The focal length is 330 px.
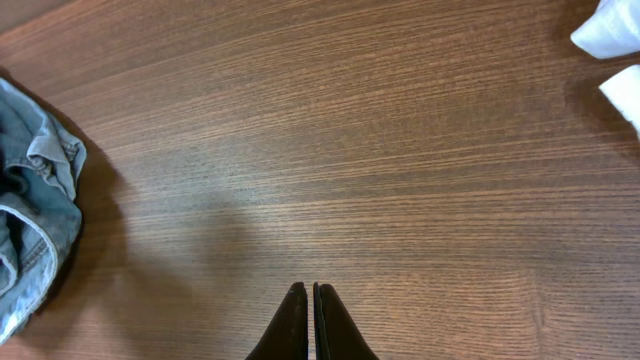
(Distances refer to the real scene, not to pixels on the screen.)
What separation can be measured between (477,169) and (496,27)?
87 mm

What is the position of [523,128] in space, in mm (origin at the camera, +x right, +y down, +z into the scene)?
(118, -29, 184)

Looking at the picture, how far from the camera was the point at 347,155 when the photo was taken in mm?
216

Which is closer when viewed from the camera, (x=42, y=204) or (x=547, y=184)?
(x=547, y=184)

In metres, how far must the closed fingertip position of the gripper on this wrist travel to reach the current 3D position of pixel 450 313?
0.129

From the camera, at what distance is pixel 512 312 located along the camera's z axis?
6.99 inches

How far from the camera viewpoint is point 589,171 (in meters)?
0.172

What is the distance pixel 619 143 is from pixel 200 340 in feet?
0.957

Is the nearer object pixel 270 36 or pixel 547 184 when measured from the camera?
pixel 547 184

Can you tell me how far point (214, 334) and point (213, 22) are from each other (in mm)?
244

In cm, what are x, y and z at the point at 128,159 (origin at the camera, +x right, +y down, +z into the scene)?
(-16.4, -1.7, 28.1)

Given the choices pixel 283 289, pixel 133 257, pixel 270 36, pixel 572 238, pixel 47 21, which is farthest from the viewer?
pixel 47 21

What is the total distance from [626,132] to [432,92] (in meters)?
0.100

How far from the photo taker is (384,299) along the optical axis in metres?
0.200

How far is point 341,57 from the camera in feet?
0.735

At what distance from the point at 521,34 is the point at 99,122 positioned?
0.340 m

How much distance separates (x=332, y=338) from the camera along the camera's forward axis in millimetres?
61

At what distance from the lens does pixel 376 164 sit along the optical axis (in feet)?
0.687

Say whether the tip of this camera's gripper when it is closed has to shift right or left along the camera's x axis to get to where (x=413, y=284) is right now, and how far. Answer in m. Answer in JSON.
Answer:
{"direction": "right", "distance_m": 0.058}

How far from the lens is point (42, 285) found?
0.907 feet

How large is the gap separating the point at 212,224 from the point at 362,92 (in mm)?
147

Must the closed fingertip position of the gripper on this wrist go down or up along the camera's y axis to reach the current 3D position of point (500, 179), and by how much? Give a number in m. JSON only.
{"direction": "up", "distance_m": 0.034}

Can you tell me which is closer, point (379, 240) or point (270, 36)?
point (379, 240)

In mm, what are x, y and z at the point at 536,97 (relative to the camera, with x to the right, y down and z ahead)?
(125, -46, 183)

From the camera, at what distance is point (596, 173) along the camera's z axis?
0.560 feet

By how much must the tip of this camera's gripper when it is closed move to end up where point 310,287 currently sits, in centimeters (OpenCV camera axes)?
(-0.4, 3.8, 12.2)

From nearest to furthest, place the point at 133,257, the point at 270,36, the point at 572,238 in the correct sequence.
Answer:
1. the point at 572,238
2. the point at 270,36
3. the point at 133,257
